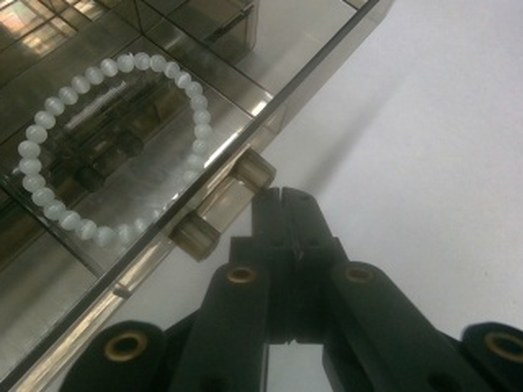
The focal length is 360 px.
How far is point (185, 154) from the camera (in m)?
0.196
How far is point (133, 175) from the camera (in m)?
0.189
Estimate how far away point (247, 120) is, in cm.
20.8
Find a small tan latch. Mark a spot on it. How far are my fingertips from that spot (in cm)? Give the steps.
Where the fingertips would meet: at (275, 219), depth ≈ 11.4 cm
Small tan latch: at (198, 231), depth ≈ 9.4 cm
Ahead = object depth − fingertip depth = 9.4 − 11.4 = -2.0 cm
Right of the fingertips ≈ -2.2 cm
Down from the fingertips ≈ 0.2 cm
Distance = √(ahead² + right² + down²) = √((-2.0)² + (-2.2)² + 0.2²) = 3.0 cm
